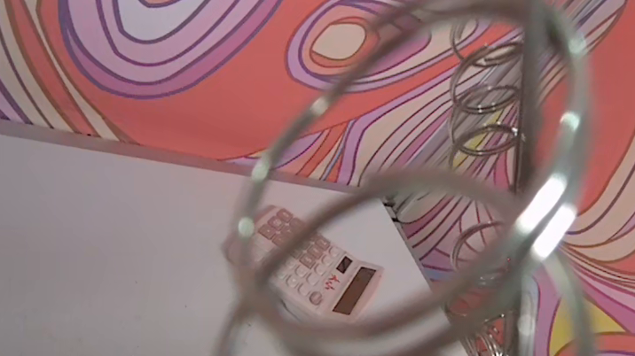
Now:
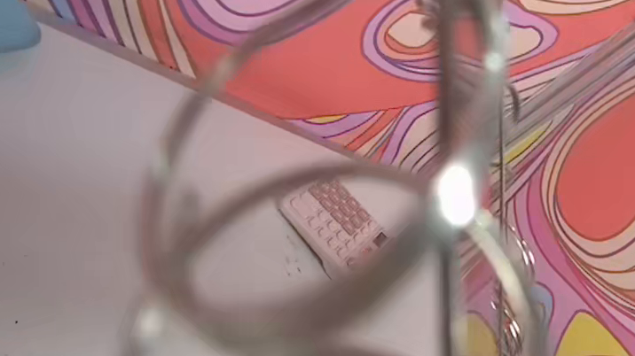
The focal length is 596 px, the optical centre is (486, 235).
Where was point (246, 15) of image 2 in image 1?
[155, 64]
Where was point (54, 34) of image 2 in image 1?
out of view
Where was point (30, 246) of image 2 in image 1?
out of view
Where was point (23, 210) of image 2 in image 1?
out of view
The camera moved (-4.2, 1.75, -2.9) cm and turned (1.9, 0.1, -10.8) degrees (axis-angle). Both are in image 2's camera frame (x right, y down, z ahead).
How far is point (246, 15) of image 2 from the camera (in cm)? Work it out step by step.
Same point in image 1: (155, 64)
Lens distortion: small, but non-square pixels can throw off triangulation
Depth ≈ 61.5 cm
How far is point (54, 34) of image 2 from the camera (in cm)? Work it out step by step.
Same point in image 1: out of view, so can't triangulate
Depth ≈ 49.5 cm
